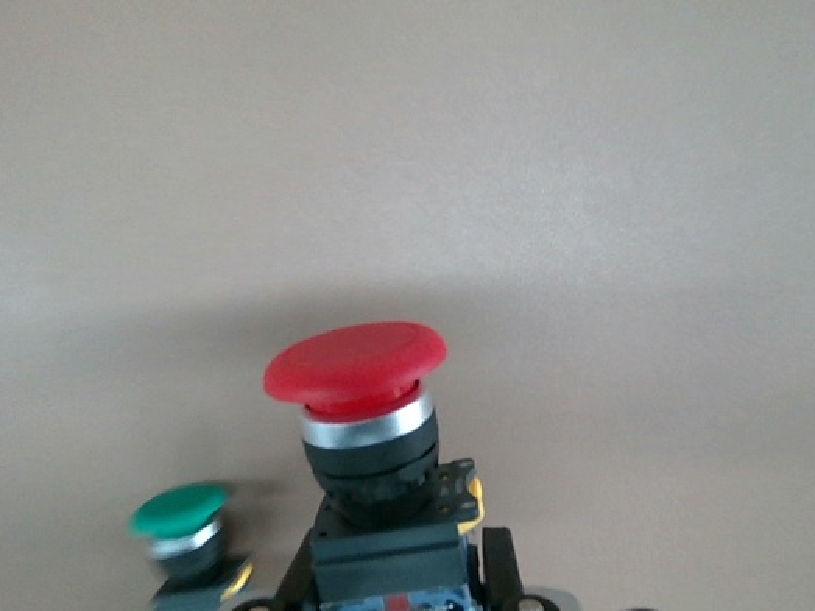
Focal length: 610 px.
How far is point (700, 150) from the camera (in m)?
0.269
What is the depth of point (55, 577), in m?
0.289
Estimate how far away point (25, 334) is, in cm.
27.4
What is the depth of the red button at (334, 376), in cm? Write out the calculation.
Physical size ≈ 4.0 cm
Edges: (265, 388), (444, 358)
Apparent size = √((444 − 265)² + (388 − 358)²) = 181 px
Distance from the camera = focal length × physical size / apparent size = 610 × 4.0 / 181 = 13.5 cm
